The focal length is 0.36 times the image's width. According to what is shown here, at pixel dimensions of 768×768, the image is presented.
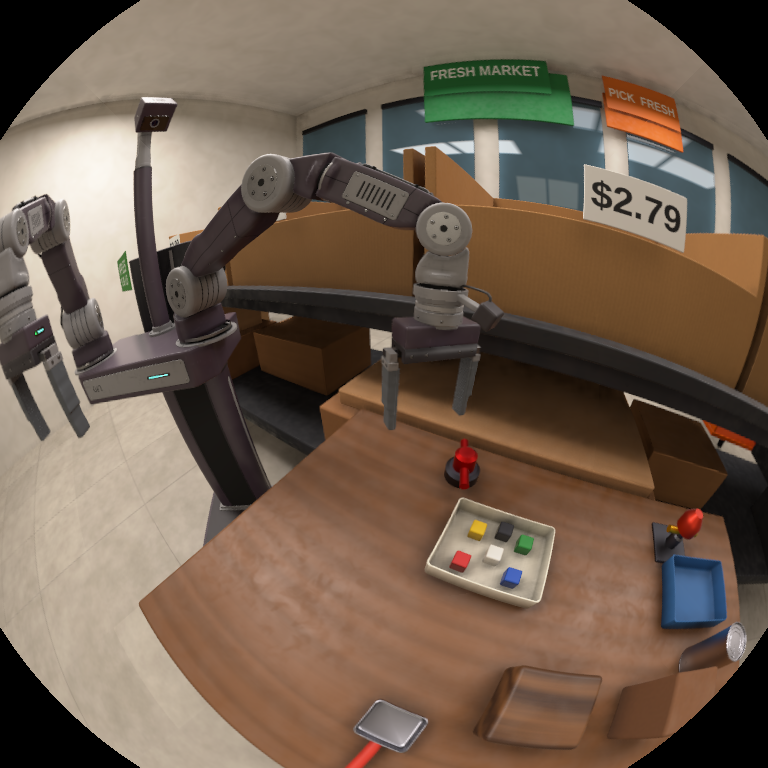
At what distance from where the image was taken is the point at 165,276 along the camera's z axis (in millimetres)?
533

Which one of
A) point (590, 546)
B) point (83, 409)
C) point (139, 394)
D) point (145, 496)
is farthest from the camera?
point (83, 409)

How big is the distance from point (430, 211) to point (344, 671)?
569 mm

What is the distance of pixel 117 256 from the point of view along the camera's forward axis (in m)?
1.869

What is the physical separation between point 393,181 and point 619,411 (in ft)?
2.792

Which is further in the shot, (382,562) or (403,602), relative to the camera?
(382,562)

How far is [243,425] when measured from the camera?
0.865m

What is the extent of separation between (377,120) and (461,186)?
371.0 centimetres

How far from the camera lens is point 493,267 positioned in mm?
561

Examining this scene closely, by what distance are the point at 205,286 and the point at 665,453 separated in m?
1.512

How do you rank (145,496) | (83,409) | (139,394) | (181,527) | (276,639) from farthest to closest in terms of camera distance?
(83,409) > (145,496) > (181,527) > (139,394) > (276,639)

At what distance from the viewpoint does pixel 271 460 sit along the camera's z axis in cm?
159.1

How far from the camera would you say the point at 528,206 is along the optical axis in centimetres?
100.7

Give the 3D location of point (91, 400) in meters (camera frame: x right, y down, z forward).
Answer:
(-0.703, 0.040, 0.386)

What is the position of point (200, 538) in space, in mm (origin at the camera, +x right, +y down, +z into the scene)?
(-961, 809, 1048)

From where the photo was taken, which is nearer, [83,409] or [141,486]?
[141,486]

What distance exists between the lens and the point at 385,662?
222mm

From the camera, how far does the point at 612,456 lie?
0.470 m

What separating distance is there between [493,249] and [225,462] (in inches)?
42.55

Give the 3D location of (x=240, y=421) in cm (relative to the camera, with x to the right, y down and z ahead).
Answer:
(-48.9, 12.8, 84.0)

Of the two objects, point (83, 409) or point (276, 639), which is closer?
point (276, 639)

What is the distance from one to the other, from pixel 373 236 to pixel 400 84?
4037 millimetres

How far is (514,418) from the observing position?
2.029ft
